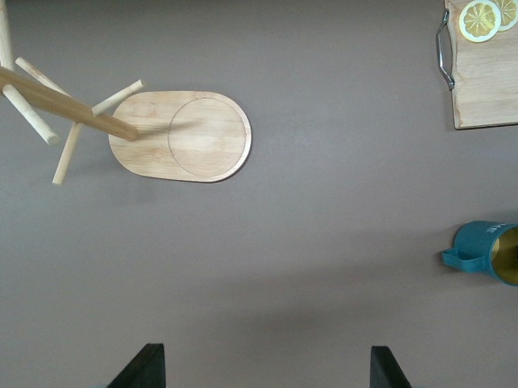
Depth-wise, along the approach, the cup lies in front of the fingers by 11.6 inches.
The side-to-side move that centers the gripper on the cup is 10.4 inches to the right.
